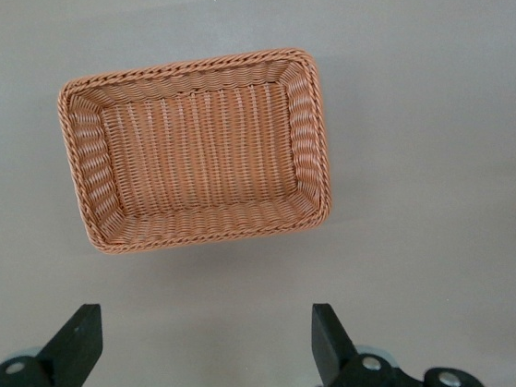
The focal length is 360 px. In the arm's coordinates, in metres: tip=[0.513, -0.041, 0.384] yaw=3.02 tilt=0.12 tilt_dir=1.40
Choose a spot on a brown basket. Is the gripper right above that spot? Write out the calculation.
Brown basket: at (68, 137)
Where the gripper would land: (224, 166)
Gap right in the picture ≈ -0.203 m
Gap up in the picture ≈ 0.053 m
Picture right, in the arm's axes = (cos(yaw), sin(yaw)) = (cos(3.02), sin(3.02)) = (-0.993, 0.121)
Picture up, in the arm's axes = (-sin(yaw), cos(yaw)) = (-0.121, -0.993)
Move = gap right × picture right + gap up × picture up = -0.203 × (-0.993, 0.121) + 0.053 × (-0.121, -0.993) = (0.195, -0.077) m
Target = tip + move = (0.513, -0.041) + (0.195, -0.077) = (0.708, -0.118) m
Length of the move = √(0.195² + (-0.077)²) = 0.210 m
Lined up (within 0.02 m)? 0.210 ≥ 0.02, so no
